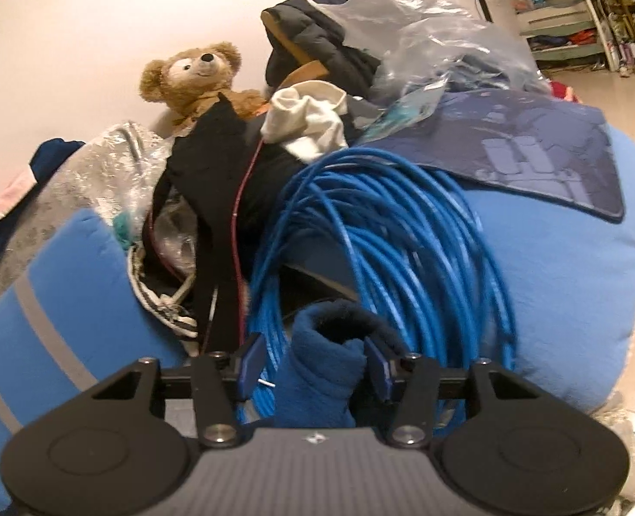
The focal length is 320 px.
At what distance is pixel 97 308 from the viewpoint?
43.1 cm

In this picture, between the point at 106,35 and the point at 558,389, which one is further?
the point at 106,35

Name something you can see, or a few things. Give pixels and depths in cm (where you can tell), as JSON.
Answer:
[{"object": "crinkly clear plastic bag", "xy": [427, 27]}, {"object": "plush teddy bear", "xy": [193, 79], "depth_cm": 61.3}, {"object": "glossy plastic-sheathed blue cable", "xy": [384, 230]}]

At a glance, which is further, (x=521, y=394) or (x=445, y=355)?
(x=445, y=355)

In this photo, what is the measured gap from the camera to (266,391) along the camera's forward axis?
0.33 meters

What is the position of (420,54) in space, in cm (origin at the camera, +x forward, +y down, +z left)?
(42.4, -32.9, -16.7)

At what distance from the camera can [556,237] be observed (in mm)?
176

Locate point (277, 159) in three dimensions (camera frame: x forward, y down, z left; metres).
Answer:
(0.331, -0.106, 0.043)

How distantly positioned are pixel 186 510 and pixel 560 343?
206mm

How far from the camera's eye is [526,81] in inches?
14.72

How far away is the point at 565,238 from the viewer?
0.567ft

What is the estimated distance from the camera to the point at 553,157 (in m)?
0.21

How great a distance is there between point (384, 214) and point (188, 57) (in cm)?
69.6

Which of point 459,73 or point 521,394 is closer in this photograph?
point 521,394

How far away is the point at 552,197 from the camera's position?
0.620 feet

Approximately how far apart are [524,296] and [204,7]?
1.10 meters

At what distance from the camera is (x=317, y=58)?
605mm

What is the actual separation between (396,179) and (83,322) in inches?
20.09
